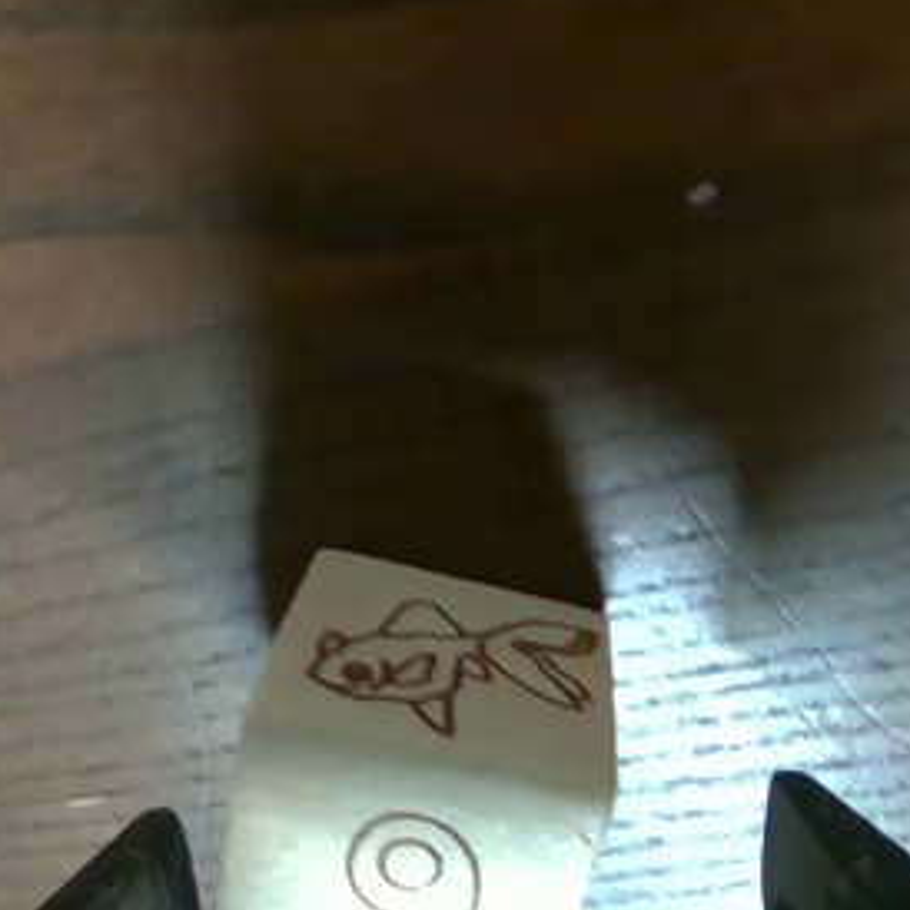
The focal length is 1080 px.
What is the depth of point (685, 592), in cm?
10.8
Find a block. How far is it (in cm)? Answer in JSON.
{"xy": [426, 788], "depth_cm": 9.2}
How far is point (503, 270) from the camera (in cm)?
9.7
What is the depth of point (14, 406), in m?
0.108
